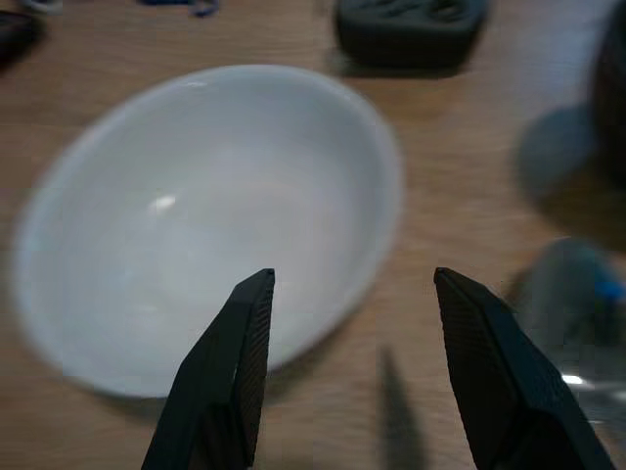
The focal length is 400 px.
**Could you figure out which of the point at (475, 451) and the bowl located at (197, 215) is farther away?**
bowl located at (197, 215)

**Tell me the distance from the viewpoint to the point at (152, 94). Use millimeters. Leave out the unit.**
199

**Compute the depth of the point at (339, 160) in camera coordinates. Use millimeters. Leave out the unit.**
183

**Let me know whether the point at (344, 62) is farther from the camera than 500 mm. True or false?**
false

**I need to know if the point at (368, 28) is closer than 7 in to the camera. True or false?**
false

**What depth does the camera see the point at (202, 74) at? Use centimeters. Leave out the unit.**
20.0

